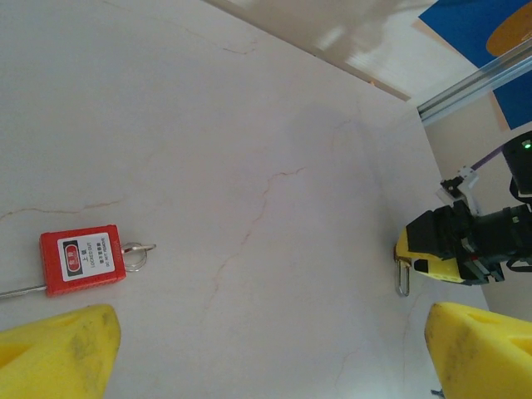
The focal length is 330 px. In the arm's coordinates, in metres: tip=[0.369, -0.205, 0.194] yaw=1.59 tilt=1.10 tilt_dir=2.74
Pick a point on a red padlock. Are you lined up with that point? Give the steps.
Red padlock: at (81, 260)
Going straight down, the gripper lands at: (108, 353)
Offset right in the image: about -0.033 m
Offset up in the image: about 0.052 m
Image right, in the arm's axes = (cos(yaw), sin(yaw)) = (cos(1.59), sin(1.59)) = (-0.019, 1.000)
Image up, in the arm's axes = (-sin(yaw), cos(yaw)) = (-1.000, -0.019)
Move = offset right * image right + offset up * image up = -0.033 * (-0.019, 1.000) + 0.052 * (-1.000, -0.019) = (-0.051, -0.034) m
Target = tip + move = (0.369, -0.205) + (-0.051, -0.034) = (0.318, -0.239) m
Distance to move = sqrt((-0.051)^2 + (-0.034)^2) = 0.061 m
Lined up (within 0.02 m)? 0.061 >= 0.02, so no
